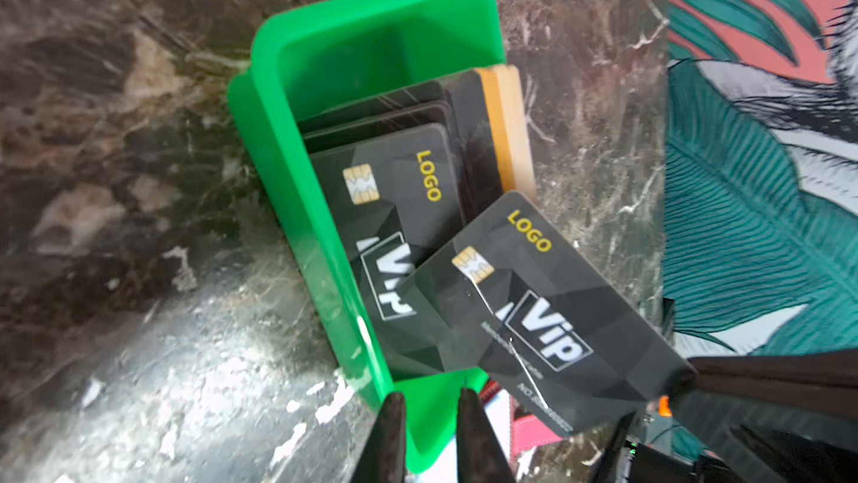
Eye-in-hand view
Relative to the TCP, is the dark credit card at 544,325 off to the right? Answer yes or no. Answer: Yes
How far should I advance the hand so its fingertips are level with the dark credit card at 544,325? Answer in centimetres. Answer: 3.4
